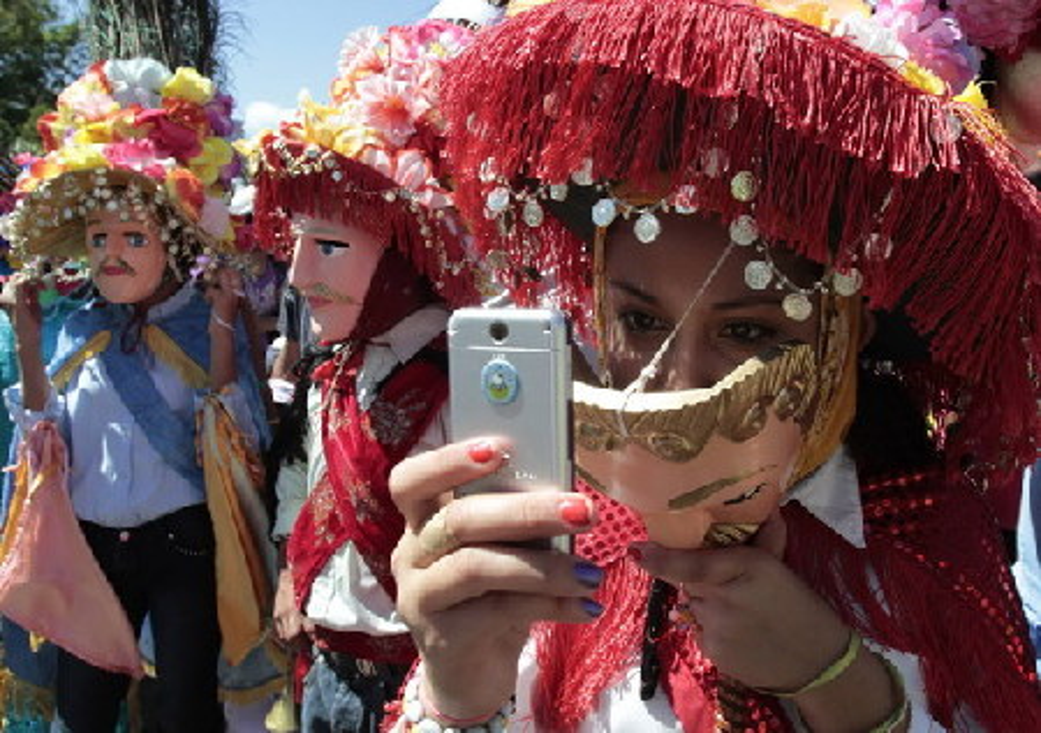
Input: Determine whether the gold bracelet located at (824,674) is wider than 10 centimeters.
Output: No
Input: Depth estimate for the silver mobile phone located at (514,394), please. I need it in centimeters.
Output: 71.8 centimeters
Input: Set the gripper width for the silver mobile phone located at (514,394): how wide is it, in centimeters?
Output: 5.8 centimeters
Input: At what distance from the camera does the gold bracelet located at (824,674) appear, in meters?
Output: 0.775 meters
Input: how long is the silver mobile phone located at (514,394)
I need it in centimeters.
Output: 11.7 centimeters
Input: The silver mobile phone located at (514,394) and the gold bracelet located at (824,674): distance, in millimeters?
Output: 223 millimeters
